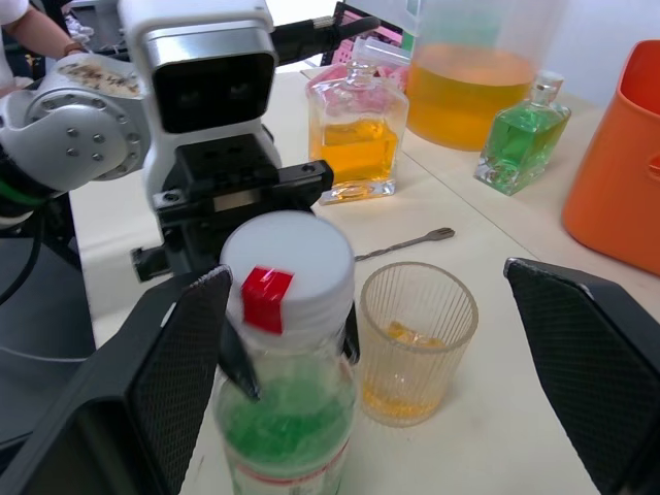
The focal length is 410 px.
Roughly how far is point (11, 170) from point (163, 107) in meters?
0.142

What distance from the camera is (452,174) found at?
1.664ft

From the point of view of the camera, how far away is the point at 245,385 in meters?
0.133

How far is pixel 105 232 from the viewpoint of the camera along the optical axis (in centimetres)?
38.2

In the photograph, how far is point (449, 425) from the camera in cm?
27.2

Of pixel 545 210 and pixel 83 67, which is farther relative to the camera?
pixel 545 210

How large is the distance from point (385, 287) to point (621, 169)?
26.2 centimetres

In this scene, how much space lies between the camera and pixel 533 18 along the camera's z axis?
17.84 inches

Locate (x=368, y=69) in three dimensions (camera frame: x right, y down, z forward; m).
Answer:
(0.038, -0.174, 0.399)

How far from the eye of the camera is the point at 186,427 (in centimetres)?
7.2

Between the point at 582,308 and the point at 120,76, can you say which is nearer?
the point at 582,308

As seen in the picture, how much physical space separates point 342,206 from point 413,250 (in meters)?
0.095

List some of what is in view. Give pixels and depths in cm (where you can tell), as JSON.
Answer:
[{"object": "square bottle", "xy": [357, 140], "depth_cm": 41.3}, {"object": "long spoon", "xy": [406, 243], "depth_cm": 40.5}, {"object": "glass", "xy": [415, 339]}]

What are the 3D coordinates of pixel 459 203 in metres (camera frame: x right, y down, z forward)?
(0.148, -0.047, 0.463)

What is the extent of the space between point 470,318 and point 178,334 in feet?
0.632

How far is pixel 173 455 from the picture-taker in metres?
0.067

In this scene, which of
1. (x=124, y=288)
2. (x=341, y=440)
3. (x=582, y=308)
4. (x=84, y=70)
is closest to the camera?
(x=582, y=308)

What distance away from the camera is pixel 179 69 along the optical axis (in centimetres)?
12.1
